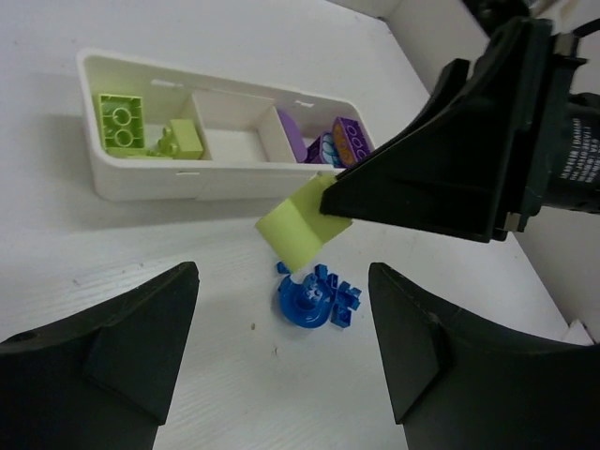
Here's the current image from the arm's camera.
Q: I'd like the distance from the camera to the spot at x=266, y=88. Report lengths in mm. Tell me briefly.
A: The estimated depth of the spot at x=266, y=88 from the camera is 344 mm.
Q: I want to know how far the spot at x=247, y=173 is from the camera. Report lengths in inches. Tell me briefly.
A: The spot at x=247, y=173 has a depth from the camera of 11.5 in.
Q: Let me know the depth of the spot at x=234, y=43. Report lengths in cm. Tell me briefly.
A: From where the picture was taken, the spot at x=234, y=43 is about 45.0 cm away.
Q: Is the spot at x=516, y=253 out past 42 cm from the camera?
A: yes
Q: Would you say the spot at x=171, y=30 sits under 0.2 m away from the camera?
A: no
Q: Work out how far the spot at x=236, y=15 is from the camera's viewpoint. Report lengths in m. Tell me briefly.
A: Seen from the camera, the spot at x=236, y=15 lies at a depth of 0.478 m.
